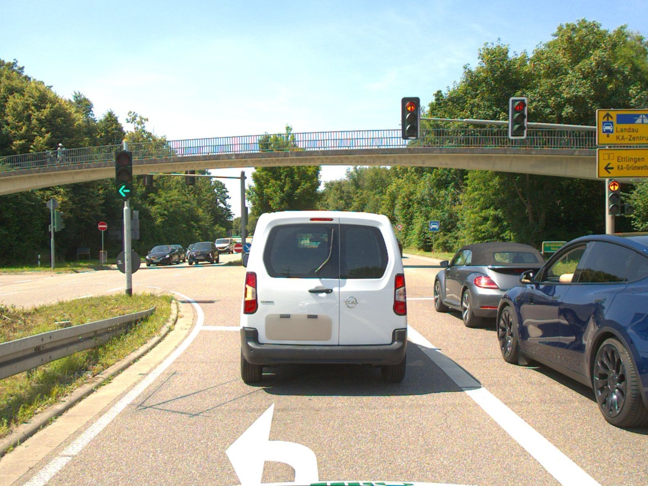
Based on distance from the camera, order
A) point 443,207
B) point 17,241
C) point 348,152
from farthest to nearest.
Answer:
point 443,207, point 17,241, point 348,152

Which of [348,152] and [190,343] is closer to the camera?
[190,343]

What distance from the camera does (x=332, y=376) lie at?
7.20 m

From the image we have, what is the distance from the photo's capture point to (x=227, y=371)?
25.3ft

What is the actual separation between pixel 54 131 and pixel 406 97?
45547 mm

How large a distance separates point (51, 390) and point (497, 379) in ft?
15.2

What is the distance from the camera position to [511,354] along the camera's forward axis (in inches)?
329

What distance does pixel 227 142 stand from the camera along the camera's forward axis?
127 ft

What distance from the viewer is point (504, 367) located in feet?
26.3

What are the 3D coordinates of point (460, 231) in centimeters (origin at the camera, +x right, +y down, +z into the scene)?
(1146, -91, 5466)

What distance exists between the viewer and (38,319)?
11.4 metres

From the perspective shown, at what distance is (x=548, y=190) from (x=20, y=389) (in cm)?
3823

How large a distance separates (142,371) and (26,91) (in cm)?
5798

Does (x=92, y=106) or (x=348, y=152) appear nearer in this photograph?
(x=348, y=152)

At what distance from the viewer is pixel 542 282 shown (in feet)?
24.9

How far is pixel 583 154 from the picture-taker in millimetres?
33175

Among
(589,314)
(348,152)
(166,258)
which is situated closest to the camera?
(589,314)

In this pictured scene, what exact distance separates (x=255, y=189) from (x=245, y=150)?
10.1m

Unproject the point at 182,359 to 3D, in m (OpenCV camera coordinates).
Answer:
(-1.80, 1.41, 8.33)

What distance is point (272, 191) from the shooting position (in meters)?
46.9

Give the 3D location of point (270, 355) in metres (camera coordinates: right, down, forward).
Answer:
(-0.53, 1.06, 6.47)

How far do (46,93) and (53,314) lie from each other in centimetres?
5242

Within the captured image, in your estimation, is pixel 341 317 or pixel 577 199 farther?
pixel 577 199
